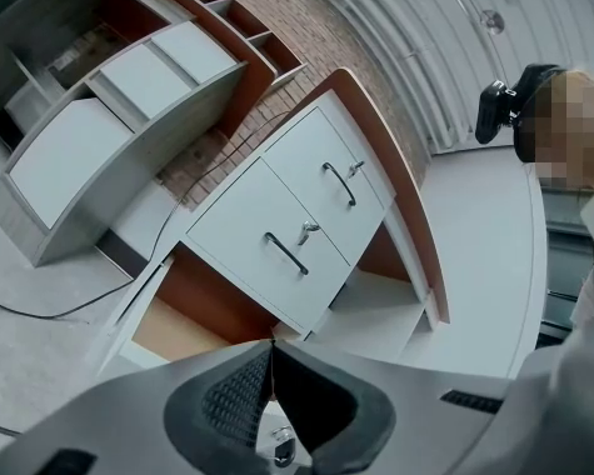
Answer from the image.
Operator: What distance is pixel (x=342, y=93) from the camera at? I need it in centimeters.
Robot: Approx. 37.8cm.
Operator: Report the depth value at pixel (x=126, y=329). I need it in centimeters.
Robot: Approx. 19.6cm.
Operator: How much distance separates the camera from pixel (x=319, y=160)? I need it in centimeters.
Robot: Approx. 36.8cm.
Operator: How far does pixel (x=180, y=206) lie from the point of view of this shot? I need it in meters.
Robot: Approx. 0.661m.
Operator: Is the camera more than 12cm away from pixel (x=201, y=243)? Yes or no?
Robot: Yes.
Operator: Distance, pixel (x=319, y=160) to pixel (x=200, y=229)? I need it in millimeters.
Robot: Approx. 260mm.
